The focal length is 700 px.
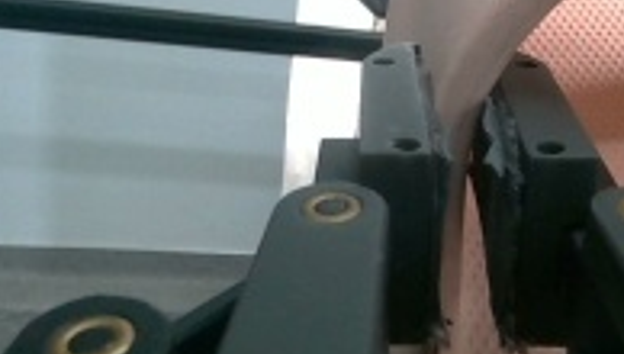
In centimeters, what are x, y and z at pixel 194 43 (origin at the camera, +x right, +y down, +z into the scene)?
(-15.3, -17.9, 94.3)

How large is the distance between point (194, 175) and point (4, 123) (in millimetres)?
411

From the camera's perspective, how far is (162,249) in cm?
173.3

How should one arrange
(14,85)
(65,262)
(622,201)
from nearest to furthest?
(622,201), (14,85), (65,262)

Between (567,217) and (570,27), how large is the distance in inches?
4.80

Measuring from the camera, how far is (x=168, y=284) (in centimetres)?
170.9

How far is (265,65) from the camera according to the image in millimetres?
1544

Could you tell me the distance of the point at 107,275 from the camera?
1.71 metres

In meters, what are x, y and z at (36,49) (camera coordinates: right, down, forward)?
(-0.565, -0.267, 1.508)

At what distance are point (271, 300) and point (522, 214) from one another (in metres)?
0.03

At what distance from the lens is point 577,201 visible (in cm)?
8.1

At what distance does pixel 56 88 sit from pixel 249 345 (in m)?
1.59

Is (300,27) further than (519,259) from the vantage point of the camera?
Yes

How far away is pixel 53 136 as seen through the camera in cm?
159.4

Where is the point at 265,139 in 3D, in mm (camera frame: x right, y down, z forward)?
(-101, -87, 1621)

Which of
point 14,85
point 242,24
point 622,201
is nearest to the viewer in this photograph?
point 622,201

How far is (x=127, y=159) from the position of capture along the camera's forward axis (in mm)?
1626

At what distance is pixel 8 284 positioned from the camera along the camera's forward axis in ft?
5.48

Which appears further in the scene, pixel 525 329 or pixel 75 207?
pixel 75 207

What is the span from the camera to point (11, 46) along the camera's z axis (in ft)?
4.93

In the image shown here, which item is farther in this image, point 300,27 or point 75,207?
point 75,207
